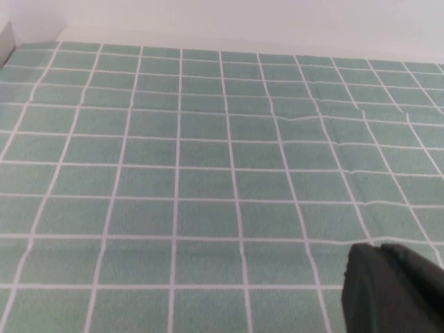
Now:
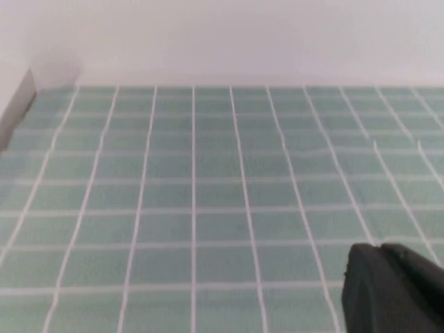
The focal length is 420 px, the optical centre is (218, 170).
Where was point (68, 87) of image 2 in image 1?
[49, 42]
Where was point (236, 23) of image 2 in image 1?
out of view
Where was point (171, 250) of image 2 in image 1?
[153, 203]
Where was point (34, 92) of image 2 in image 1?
[13, 46]
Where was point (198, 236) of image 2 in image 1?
[181, 191]
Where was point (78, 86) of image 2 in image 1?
[60, 42]
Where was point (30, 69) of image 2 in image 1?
[10, 23]
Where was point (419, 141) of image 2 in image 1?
[407, 113]
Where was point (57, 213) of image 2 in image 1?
[34, 162]
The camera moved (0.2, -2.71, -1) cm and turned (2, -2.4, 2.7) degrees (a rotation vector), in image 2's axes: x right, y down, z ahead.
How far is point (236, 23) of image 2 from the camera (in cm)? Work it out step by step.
In image 1: out of view, so can't triangulate
Depth by eye ≈ 59.1 cm
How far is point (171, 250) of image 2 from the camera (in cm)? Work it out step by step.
In image 1: (153, 203)
Lens distortion: small
Without the rotation = (153, 203) rotated by (-2, 2.4, -2.7) degrees = (173, 220)
Parallax in y = 220 - 250 = -30 px
Pixels from centre = 220 - 170 = 50 px
Depth = (focal length · move down - pixels from centre · move ahead) / parallax = (420 · (-2.71) - 50 · (-1)) / (-30) = (-1138.2 - (-50)) / (-30) = -1088.2 / (-30) = 36.3 cm
